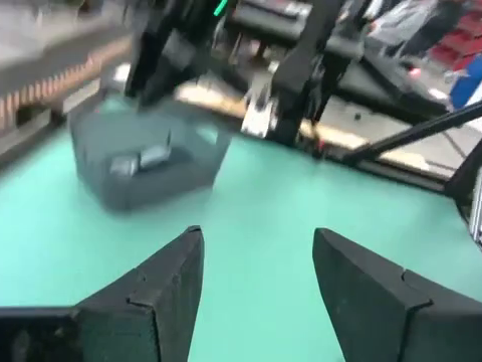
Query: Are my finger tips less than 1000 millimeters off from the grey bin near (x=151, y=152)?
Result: Yes
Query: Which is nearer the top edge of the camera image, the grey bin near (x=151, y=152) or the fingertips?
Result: The grey bin near (x=151, y=152)
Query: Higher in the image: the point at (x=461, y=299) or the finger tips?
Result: The finger tips
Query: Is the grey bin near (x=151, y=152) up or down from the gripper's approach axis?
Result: Down
